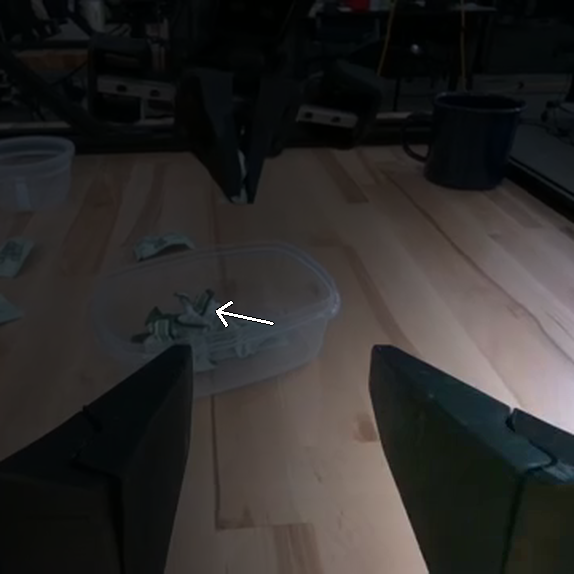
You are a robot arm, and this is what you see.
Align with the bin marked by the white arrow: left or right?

left

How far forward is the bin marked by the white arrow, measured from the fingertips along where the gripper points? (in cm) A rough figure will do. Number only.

21

